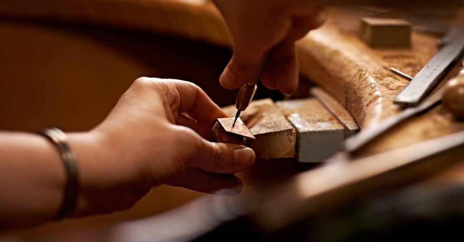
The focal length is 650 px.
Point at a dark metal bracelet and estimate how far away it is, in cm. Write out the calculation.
Position in the image: (69, 170)
Endpoints: (57, 128), (72, 212)
Size in the image = sqrt((72 - 57)^2 + (212 - 128)^2) = 85 px
Real size ≈ 6.2 cm
Distance = focal length * real size / size in the image = 650 * 6.2 / 85 = 47.4 cm
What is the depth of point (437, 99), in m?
0.555
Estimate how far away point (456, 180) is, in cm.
46.1
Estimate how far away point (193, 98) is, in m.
0.625
